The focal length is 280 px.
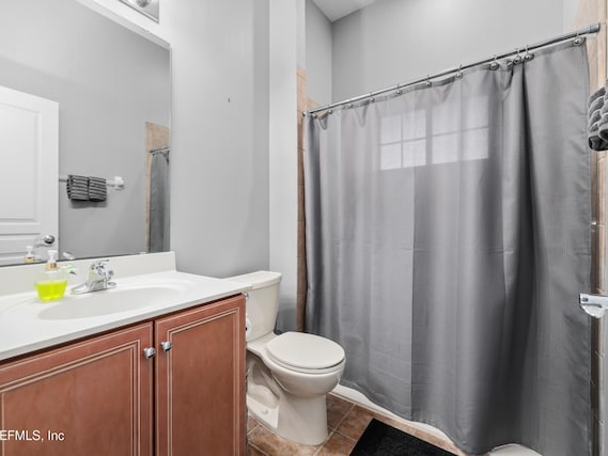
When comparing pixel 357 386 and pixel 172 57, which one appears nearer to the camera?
pixel 172 57

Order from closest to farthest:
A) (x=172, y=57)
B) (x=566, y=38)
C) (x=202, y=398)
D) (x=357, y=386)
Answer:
(x=202, y=398)
(x=566, y=38)
(x=172, y=57)
(x=357, y=386)

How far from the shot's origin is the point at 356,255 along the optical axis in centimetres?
175

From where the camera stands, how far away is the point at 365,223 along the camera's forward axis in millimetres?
1721

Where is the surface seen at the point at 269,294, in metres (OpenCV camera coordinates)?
(-0.20, 0.39, 1.65)

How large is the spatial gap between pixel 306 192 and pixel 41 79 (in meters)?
1.37

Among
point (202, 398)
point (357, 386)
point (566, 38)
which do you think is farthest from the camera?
point (357, 386)

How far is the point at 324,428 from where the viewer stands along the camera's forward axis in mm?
1425

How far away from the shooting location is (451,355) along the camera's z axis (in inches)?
57.2

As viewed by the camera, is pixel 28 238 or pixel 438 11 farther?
pixel 438 11

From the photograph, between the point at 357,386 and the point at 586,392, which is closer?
the point at 586,392

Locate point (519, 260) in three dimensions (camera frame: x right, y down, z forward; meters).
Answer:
(0.96, 0.14, 1.32)

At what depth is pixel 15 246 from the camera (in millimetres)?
969

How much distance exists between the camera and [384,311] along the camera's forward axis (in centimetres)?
164

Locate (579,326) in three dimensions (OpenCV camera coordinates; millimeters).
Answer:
(1106, 397, 1203)

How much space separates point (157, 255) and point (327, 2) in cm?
224

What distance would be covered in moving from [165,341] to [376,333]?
1.21m

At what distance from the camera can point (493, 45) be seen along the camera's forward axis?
5.89ft

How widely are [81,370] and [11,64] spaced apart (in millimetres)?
1105

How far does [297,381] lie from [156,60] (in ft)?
5.67

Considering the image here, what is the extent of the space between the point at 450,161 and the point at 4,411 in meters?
1.77

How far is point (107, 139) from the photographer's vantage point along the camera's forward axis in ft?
4.05

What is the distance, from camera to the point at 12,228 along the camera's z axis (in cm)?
96
